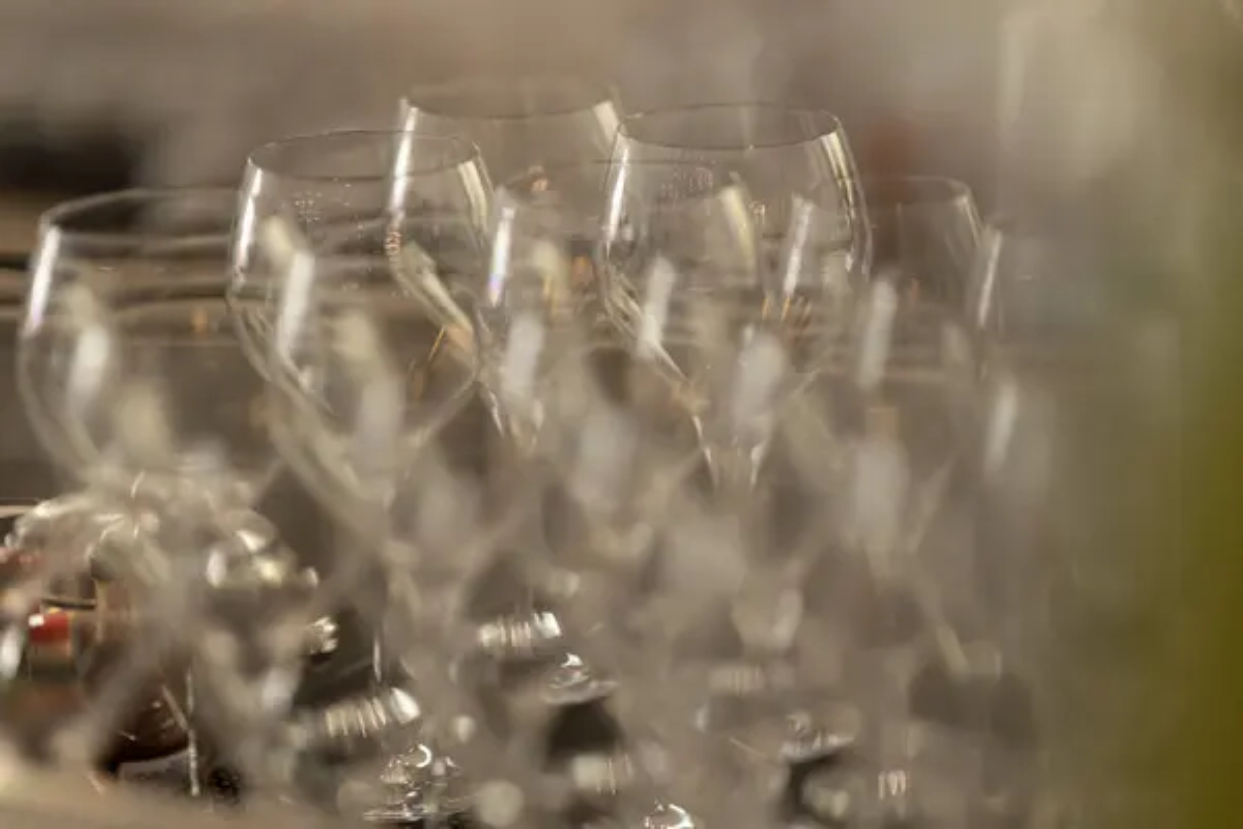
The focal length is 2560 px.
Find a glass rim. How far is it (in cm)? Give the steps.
Location: (305, 173)
Edges: (247, 158), (477, 152)
Span in the image = sqrt((477 - 247)^2 + (158 - 152)^2) = 230 px
Actual span ≈ 6.5 cm
Depth = focal length * actual span / span in the image = 2560 * 6.5 / 230 = 72.3 cm
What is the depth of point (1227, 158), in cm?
48.4
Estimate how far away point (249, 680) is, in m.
0.759
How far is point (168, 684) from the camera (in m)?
0.747
